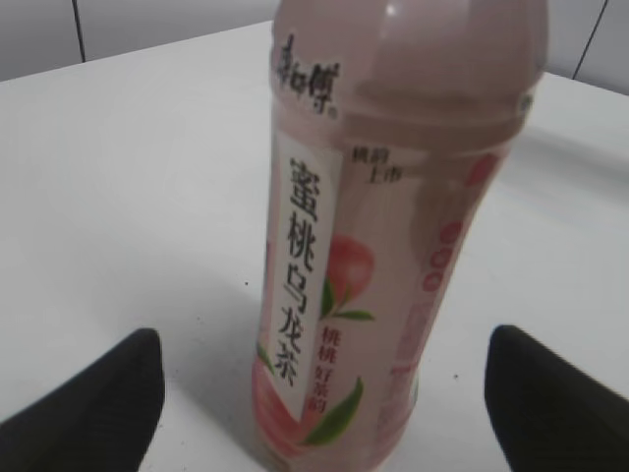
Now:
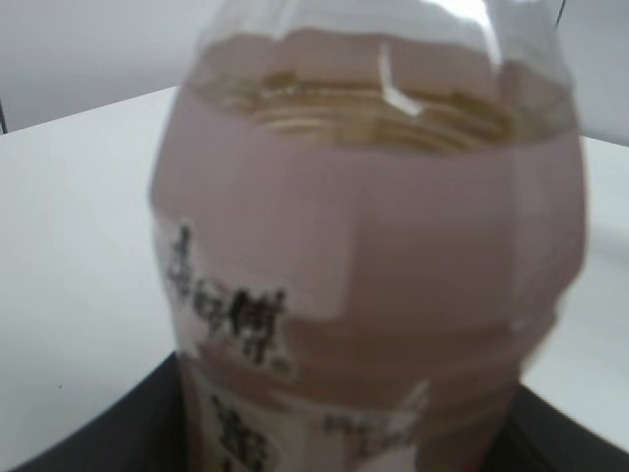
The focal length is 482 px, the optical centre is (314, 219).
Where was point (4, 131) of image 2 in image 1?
[84, 60]
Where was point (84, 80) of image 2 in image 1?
[154, 18]
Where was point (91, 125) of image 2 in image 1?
[162, 58]
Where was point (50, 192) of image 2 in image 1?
[130, 112]
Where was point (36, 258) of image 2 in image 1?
[122, 161]
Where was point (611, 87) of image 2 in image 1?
out of view
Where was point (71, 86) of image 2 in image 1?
[143, 23]
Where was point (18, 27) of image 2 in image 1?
out of view
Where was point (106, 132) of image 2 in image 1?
[175, 65]
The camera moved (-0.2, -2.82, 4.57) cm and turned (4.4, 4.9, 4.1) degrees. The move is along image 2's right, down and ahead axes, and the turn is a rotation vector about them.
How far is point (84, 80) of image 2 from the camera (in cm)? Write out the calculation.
Match in image 1: (154, 18)
Lens distortion: small
Corrected for the turn = (154, 18) rotated by (-4.4, -4.9, -4.1) degrees = (99, 68)
Shift in x = 99 - 84 = 15 px
Pixels from centre = 99 - 314 = -215 px
Depth = (focal length * move right - pixels from centre * move ahead) / shift = (482 * (-0.2) - (-215) * 4.57) / 15 = (-96.4 - (-982.55)) / 15 = 886.15 / 15 = 59.1 cm
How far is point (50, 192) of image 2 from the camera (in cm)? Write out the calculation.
Match in image 1: (130, 112)
Lens distortion: small
Corrected for the turn = (130, 112) rotated by (-4.4, -4.9, -4.1) degrees = (78, 162)
Shift in y = 162 - 192 = -30 px
Pixels from centre = 162 - 219 = -57 px
Depth = (focal length * move down - pixels from centre * move ahead) / shift = (482 * (-2.82) - (-57) * 4.57) / (-30) = (-1359.24 - (-260.49)) / (-30) = -1098.75 / (-30) = 36.6 cm
